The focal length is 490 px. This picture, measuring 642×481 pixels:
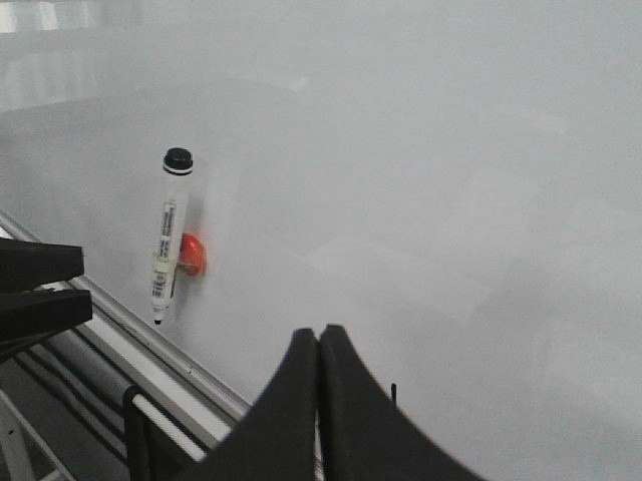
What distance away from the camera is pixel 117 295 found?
38.7 cm

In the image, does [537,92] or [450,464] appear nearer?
[450,464]

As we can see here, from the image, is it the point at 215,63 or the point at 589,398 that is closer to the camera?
the point at 589,398

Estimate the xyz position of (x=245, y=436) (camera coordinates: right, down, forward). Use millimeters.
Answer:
(-11, 29, 70)

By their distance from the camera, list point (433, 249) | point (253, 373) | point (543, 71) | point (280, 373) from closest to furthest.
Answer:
point (280, 373)
point (543, 71)
point (433, 249)
point (253, 373)

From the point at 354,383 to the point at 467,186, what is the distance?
0.421 feet

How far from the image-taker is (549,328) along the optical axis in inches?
7.70

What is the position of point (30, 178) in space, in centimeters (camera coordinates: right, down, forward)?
(-24.7, -4.3, 41.5)

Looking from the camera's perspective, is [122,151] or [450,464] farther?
[122,151]

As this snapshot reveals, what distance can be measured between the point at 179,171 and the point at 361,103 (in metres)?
0.12

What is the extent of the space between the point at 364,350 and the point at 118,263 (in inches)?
8.45

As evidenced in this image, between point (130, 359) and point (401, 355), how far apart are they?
259mm

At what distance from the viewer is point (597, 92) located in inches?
6.37

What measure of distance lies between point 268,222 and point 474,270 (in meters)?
0.11

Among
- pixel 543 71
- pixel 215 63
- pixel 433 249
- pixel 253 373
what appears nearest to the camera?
pixel 543 71

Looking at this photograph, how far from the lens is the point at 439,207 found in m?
0.20

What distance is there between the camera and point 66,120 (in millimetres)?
353

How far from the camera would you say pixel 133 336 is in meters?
0.41

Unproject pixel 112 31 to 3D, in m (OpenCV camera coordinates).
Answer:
(-0.128, -0.119, 0.298)

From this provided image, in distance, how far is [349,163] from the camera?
226 mm

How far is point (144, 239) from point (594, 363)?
0.918 ft

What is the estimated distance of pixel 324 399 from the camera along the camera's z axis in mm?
92

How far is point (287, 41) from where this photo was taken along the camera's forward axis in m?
0.23
